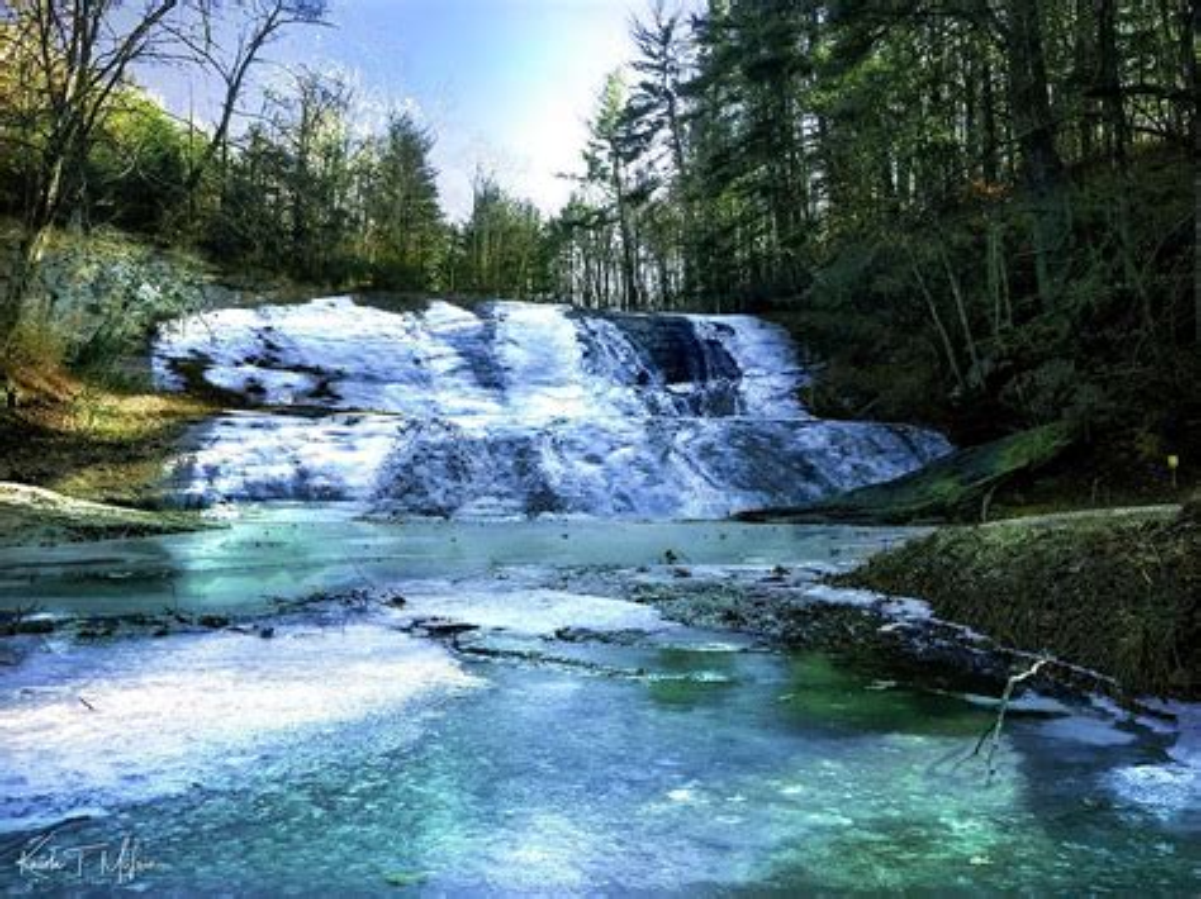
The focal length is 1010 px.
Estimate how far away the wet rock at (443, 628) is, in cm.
457.6
